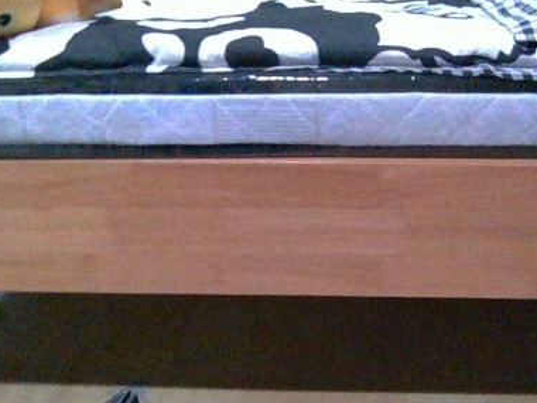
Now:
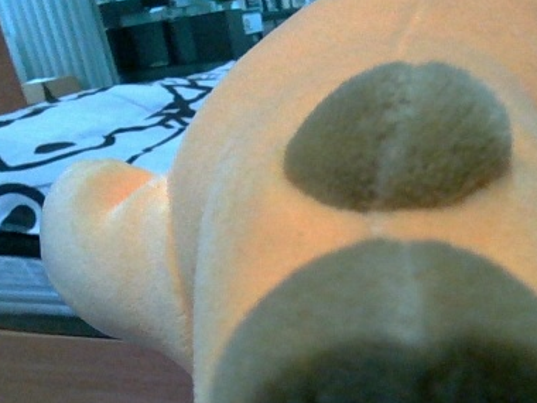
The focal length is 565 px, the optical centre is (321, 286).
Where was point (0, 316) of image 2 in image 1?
out of view
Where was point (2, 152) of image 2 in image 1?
out of view
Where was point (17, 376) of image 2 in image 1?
out of view
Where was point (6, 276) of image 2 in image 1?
out of view
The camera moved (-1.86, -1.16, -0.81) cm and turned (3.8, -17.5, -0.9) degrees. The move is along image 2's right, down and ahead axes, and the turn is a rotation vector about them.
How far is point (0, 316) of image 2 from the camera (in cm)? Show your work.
In image 1: out of view, so can't triangulate
Depth by eye ~ 48.8 cm
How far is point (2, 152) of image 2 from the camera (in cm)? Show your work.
In image 1: out of view, so can't triangulate
Depth by eye ~ 49.6 cm
